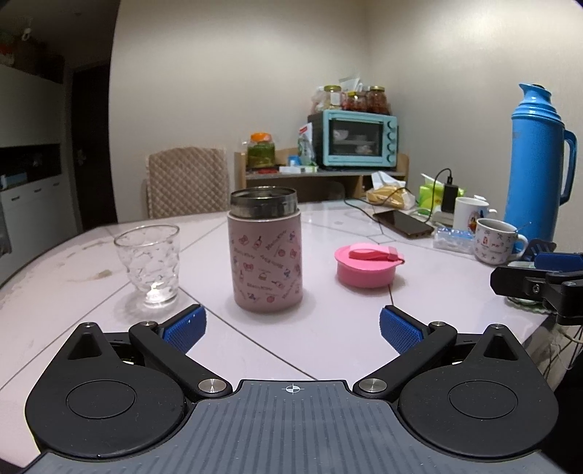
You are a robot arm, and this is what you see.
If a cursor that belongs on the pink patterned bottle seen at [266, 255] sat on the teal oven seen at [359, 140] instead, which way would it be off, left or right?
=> right
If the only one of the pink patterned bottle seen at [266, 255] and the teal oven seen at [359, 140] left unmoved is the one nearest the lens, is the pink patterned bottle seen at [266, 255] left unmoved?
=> yes
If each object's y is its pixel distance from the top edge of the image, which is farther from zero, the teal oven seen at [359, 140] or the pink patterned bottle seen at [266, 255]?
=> the pink patterned bottle
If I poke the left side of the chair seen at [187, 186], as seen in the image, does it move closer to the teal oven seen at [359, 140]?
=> yes
